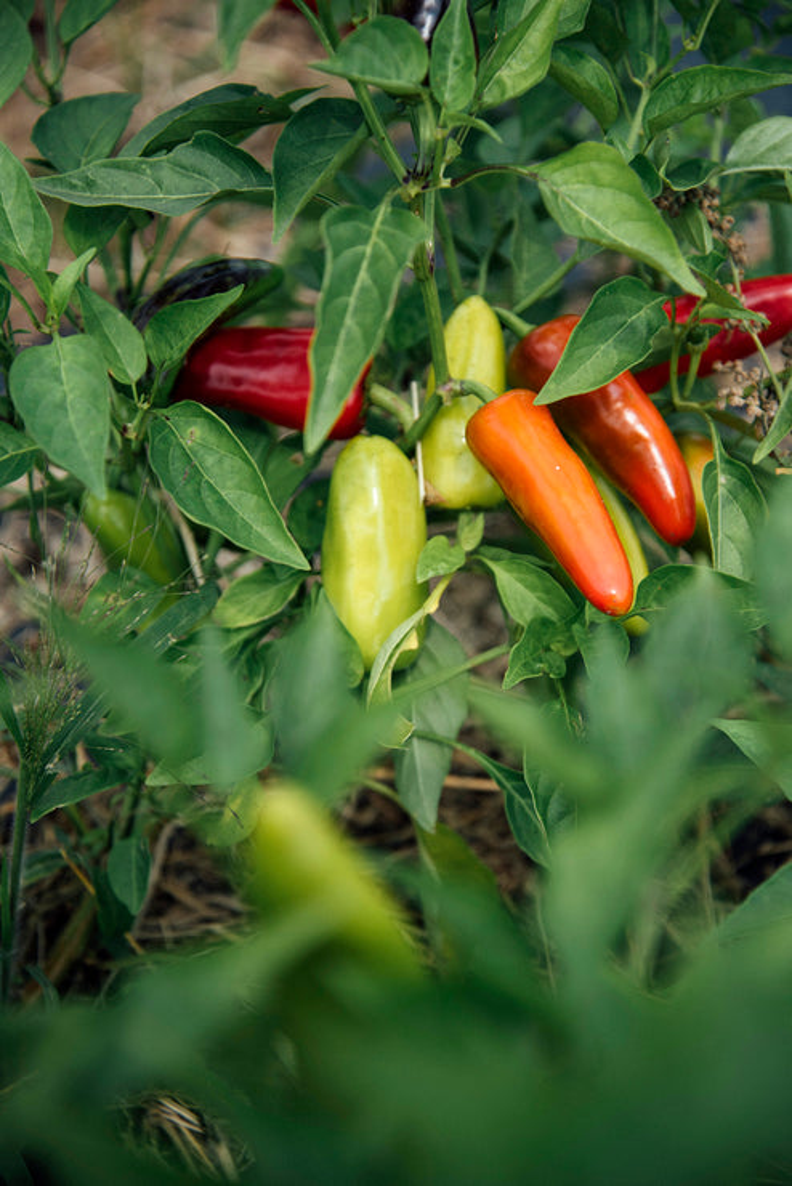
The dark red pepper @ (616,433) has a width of 3.6 centimeters.
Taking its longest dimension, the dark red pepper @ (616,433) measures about 11.2 centimeters.
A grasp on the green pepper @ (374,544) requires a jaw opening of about 4.5 centimeters.
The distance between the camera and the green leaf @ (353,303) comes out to 36.0 centimeters.
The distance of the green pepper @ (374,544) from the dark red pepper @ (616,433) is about 11.7 centimeters.
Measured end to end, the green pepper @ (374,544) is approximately 10.1 centimeters.
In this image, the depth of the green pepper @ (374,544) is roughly 47.0 centimeters.
